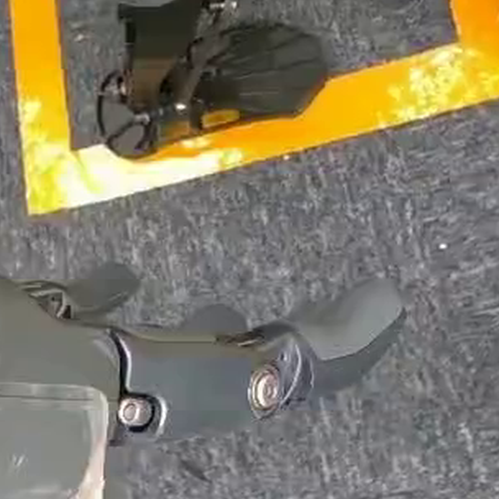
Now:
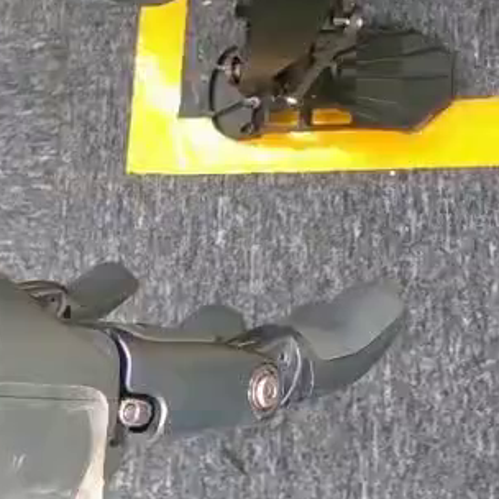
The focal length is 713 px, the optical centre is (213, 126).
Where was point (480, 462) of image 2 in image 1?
[421, 401]
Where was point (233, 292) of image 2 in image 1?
[159, 306]
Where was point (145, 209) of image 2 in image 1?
[55, 247]
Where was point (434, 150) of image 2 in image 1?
[318, 127]
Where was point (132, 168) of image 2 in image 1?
[34, 210]
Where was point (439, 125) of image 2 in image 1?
[318, 104]
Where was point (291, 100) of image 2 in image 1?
[180, 107]
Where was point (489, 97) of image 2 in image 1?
[358, 70]
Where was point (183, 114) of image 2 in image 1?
[75, 146]
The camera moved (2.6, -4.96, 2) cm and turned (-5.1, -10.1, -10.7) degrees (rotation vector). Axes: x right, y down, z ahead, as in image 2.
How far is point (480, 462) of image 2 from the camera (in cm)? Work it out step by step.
Same point in image 1: (421, 401)
Lens distortion: small
Corrected for the turn = (421, 401) rotated by (5.1, 10.1, 10.7) degrees = (504, 391)
Shift in y = 391 - 462 = -71 px
Pixels from centre = 391 - 126 = 265 px
Depth = (focal length * move down - pixels from centre * move ahead) / shift = (713 * (-4.96) - 265 * 2) / (-71) = (-3536.48 - 530) / (-71) = -4066.48 / (-71) = 57.3 cm
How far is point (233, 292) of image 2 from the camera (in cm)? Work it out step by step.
Same point in image 1: (159, 306)
Lens distortion: small
Corrected for the turn = (159, 306) rotated by (5.1, 10.1, 10.7) degrees = (258, 239)
Shift in y = 239 - 292 = -53 px
Pixels from centre = 239 - 126 = 113 px
Depth = (focal length * move down - pixels from centre * move ahead) / shift = (713 * (-4.96) - 113 * 2) / (-53) = (-3536.48 - 226) / (-53) = -3762.48 / (-53) = 71.0 cm
